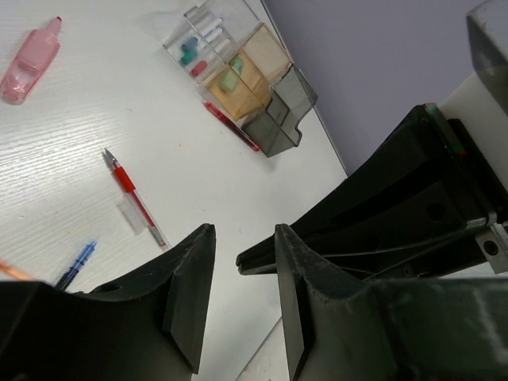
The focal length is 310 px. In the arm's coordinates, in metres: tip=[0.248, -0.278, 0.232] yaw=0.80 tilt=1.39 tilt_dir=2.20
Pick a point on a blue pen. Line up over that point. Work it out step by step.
Blue pen: pixel (69, 275)
Going straight down, the gripper lands at: (94, 283)
Gap right in the picture ≈ -0.025 m
Gap up in the picture ≈ 0.004 m
Picture right, in the arm's axes = (cos(yaw), sin(yaw)) = (cos(0.80), sin(0.80)) = (0.697, 0.717)
Picture up, in the arm's axes = (-sin(yaw), cos(yaw)) = (-0.717, 0.697)
Move = gap right × picture right + gap up × picture up = -0.025 × (0.697, 0.717) + 0.004 × (-0.717, 0.697) = (-0.020, -0.015) m
Target = tip + move = (0.248, -0.278) + (-0.020, -0.015) = (0.228, -0.293) m
Length of the move = √((-0.020)² + (-0.015)²) = 0.025 m
Lined up already (within 0.02 m)? 0.025 ≥ 0.02, so no
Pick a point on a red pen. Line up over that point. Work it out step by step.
Red pen: pixel (209, 105)
Going straight down, the gripper lands at: (94, 283)
Gap right in the picture ≈ 0.104 m
Gap up in the picture ≈ 0.271 m
Picture right, in the arm's axes = (cos(yaw), sin(yaw)) = (cos(0.80), sin(0.80)) = (0.697, 0.717)
Picture up, in the arm's axes = (-sin(yaw), cos(yaw)) = (-0.717, 0.697)
Move = gap right × picture right + gap up × picture up = 0.104 × (0.697, 0.717) + 0.271 × (-0.717, 0.697) = (-0.122, 0.263) m
Target = tip + move = (0.248, -0.278) + (-0.122, 0.263) = (0.126, -0.015) m
Length of the move = √((-0.122)² + 0.263²) = 0.290 m
Lined up already (within 0.02 m)? 0.290 ≥ 0.02, so no
